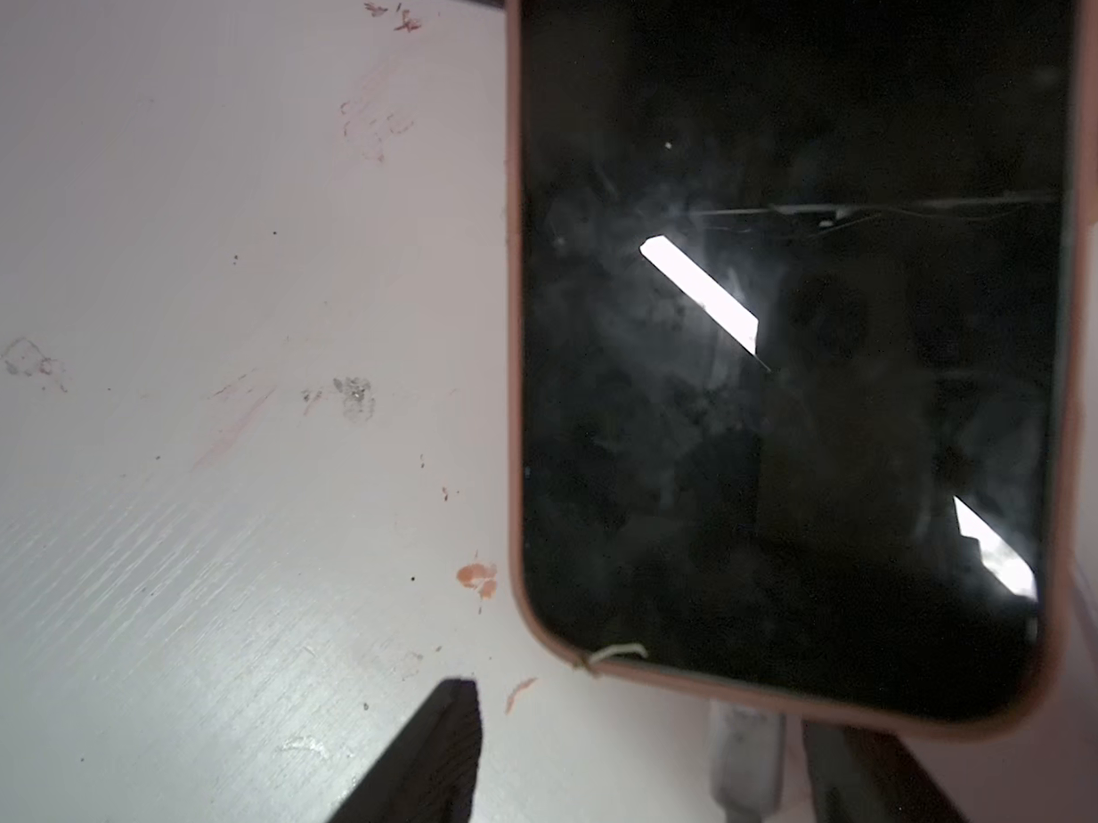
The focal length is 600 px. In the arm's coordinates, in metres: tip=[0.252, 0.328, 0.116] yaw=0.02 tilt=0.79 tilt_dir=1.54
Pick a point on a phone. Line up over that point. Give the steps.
Phone: pixel (802, 34)
Spot straight below the gripper: (622, 651)
Error right in the picture: about 0.018 m
Error up in the picture: about 0.076 m
Picture right, in the arm's axes = (cos(yaw), sin(yaw)) = (cos(0.02), sin(0.02)) = (1.000, 0.020)
Picture up, in the arm's axes = (-sin(yaw), cos(yaw)) = (-0.020, 1.000)
Move = error right * picture right + error up * picture up = 0.018 * (1.000, 0.020) + 0.076 * (-0.020, 1.000) = (0.016, 0.076) m
Goal = tip + move = (0.252, 0.328) + (0.016, 0.076) = (0.268, 0.404) m
Distance to move = sqrt(0.016^2 + 0.076^2) = 0.078 m
Already lined up (within 0.02 m)? 0.078 >= 0.02, so no
